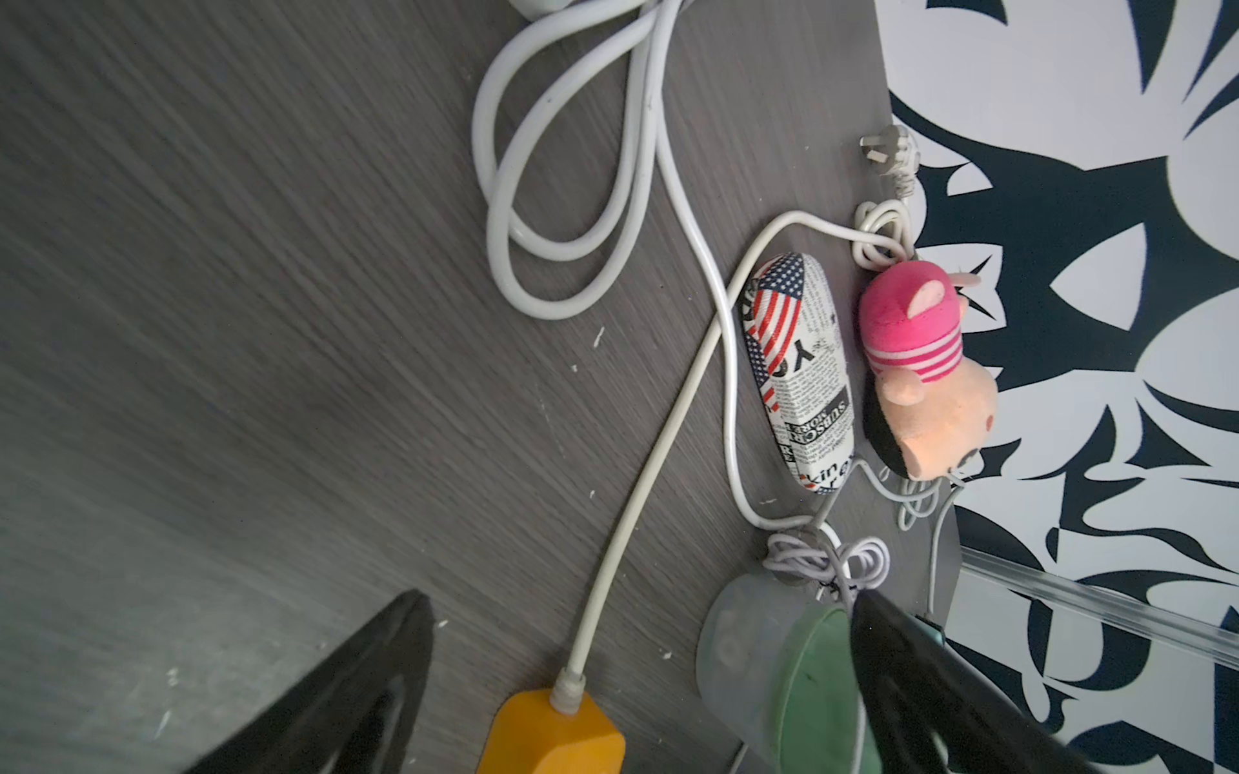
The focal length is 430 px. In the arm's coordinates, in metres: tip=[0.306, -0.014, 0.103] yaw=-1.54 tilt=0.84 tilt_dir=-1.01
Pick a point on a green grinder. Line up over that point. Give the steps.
Green grinder: pixel (792, 676)
Where the gripper would land: (472, 509)
Offset right in the image: about 0.135 m
Offset up in the image: about -0.100 m
Image right, in the arm's axes = (cos(yaw), sin(yaw)) = (cos(-1.54), sin(-1.54)) = (0.031, -1.000)
Image up, in the arm's axes = (-sin(yaw), cos(yaw)) = (1.000, 0.031)
Move = offset right * image right + offset up * image up = 0.135 * (0.031, -1.000) + (-0.100) * (1.000, 0.031) = (-0.096, -0.138) m
Goal = tip + move = (0.306, -0.014) + (-0.096, -0.138) = (0.210, -0.152) m
Distance to move = sqrt((-0.096)^2 + (-0.138)^2) = 0.168 m
Already lined up (within 0.02 m)? 0.168 >= 0.02, so no
